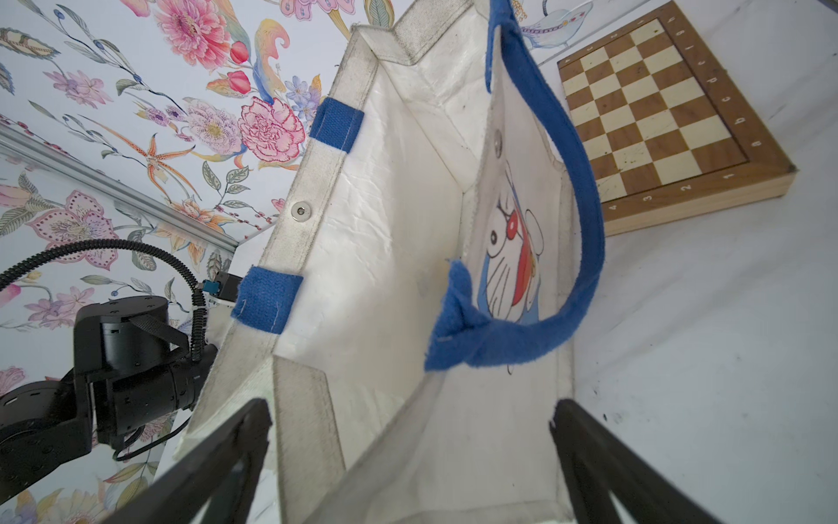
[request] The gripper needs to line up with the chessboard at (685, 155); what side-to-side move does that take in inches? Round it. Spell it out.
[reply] Right by nine inches
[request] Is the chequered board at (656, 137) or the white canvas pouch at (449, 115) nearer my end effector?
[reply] The white canvas pouch
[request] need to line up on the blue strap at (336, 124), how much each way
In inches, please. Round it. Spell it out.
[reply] Left by three inches and up by three inches
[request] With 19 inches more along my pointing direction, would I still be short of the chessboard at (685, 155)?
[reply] No
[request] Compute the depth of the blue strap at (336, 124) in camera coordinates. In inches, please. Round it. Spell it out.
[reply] Ten inches
